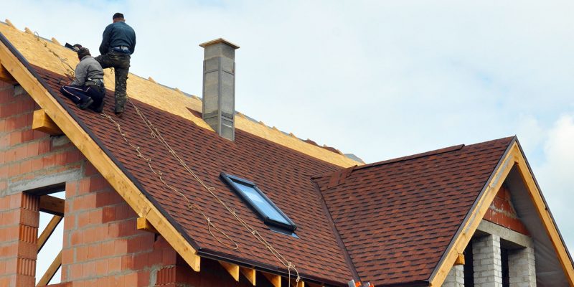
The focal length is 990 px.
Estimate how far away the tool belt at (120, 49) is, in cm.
1581.2
